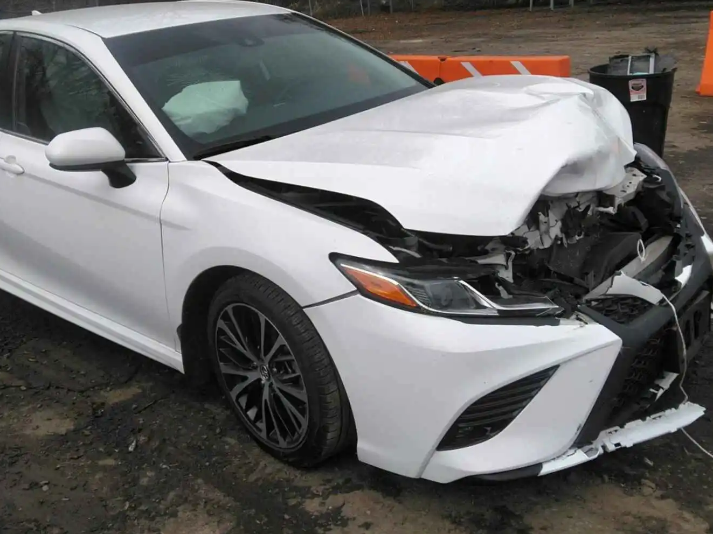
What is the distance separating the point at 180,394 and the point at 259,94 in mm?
1422

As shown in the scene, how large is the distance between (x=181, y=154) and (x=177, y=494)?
1300 mm

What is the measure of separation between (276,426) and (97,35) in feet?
6.51

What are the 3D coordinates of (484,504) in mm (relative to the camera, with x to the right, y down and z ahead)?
(436, 815, 2731)

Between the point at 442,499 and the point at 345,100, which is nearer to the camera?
the point at 442,499

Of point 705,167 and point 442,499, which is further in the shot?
point 705,167

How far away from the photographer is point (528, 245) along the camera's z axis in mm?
2761

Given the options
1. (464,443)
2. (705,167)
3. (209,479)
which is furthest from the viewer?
(705,167)

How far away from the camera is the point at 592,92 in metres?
3.55

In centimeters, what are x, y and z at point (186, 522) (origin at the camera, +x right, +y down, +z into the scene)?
(-59, 89, 270)

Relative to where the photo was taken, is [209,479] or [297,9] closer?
[209,479]

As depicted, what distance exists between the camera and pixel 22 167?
3.55 m

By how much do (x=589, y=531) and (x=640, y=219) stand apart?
133 centimetres

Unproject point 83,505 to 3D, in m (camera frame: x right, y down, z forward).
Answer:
(-1.00, 0.88, 2.80)

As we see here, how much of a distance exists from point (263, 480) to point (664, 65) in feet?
14.8

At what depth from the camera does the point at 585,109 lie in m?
3.21

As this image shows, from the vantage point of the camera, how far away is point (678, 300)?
2806mm

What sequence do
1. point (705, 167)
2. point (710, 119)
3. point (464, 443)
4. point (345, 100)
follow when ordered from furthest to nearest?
point (710, 119), point (705, 167), point (345, 100), point (464, 443)

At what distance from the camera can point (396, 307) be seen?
2400 mm

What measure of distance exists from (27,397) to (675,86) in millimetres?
9109

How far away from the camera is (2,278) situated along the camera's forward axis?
402 centimetres

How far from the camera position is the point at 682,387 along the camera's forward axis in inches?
128

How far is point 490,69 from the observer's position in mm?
6875
